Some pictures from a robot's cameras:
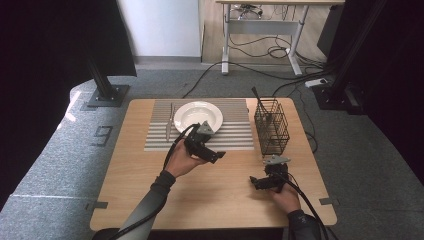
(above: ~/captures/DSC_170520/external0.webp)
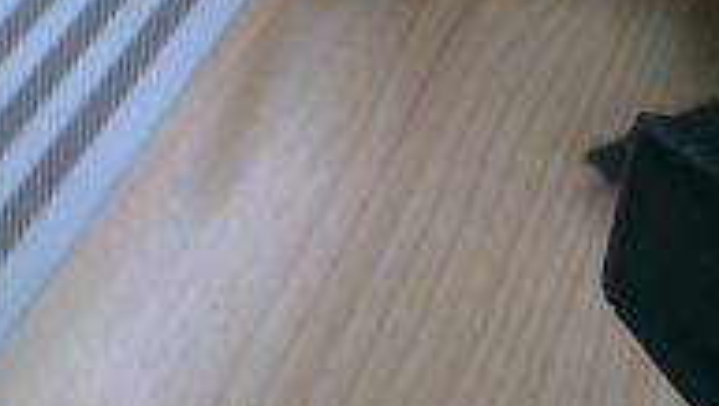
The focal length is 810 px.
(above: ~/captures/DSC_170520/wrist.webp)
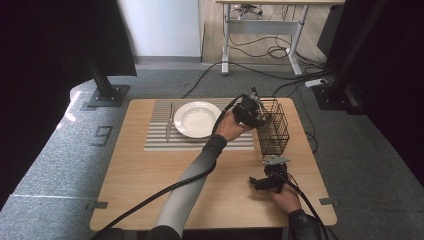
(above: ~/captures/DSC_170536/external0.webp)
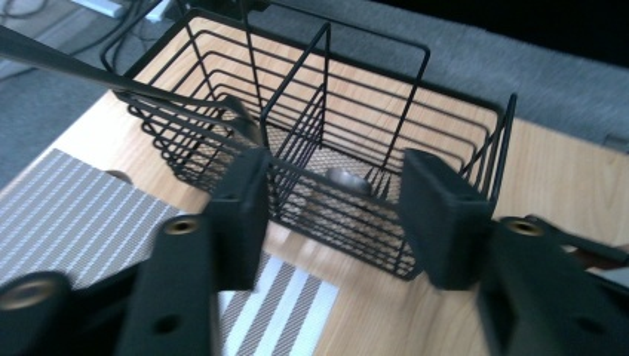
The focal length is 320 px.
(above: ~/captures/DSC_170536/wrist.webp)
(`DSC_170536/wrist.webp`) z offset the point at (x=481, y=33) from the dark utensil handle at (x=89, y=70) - 46.9in
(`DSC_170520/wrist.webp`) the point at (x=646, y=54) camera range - 12.0in
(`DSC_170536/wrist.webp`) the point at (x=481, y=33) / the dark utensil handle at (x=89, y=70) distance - 60.9in
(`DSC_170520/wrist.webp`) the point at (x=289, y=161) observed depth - 10.3in
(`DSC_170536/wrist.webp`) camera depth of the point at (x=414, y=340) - 9.1in
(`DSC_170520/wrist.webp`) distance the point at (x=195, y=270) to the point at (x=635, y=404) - 5.1in
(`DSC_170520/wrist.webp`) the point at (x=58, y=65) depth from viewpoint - 10.4in
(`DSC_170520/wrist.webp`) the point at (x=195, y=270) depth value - 9.4in
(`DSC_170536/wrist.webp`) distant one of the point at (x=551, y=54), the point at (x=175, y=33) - The point at (x=551, y=54)
